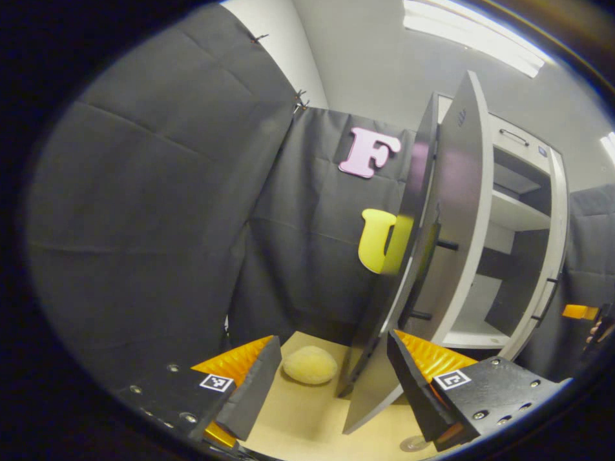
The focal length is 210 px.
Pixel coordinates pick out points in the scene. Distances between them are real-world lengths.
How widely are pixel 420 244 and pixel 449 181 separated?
0.611ft

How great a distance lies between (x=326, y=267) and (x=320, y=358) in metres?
0.49

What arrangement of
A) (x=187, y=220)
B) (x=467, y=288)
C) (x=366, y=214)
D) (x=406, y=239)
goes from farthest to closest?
(x=366, y=214)
(x=187, y=220)
(x=406, y=239)
(x=467, y=288)

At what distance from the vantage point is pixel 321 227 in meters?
1.01

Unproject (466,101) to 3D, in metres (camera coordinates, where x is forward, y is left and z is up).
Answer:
(0.213, -0.271, 0.271)

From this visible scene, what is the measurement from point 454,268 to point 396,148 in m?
1.09

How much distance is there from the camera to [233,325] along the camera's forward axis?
38.42 inches

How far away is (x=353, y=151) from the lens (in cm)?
106.4

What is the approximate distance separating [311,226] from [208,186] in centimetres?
52.4

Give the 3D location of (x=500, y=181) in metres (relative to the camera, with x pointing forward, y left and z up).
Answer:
(0.537, -0.768, 0.240)

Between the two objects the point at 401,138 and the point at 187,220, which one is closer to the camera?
the point at 187,220

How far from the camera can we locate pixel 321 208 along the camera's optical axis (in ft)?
3.35

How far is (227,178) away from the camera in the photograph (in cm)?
80.2

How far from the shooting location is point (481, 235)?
0.16 m

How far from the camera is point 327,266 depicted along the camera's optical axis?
0.99 metres

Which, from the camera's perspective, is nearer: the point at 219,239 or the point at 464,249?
the point at 464,249

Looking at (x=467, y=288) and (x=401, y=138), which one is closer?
(x=467, y=288)

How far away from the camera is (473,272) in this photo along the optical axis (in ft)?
0.55

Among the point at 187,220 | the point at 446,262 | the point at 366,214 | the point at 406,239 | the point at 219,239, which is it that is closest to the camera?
the point at 446,262

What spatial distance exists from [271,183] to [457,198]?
93.1 centimetres

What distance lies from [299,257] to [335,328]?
476mm

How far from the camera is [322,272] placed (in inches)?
38.95

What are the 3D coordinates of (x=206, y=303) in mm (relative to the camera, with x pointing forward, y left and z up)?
(786, 458, -357)
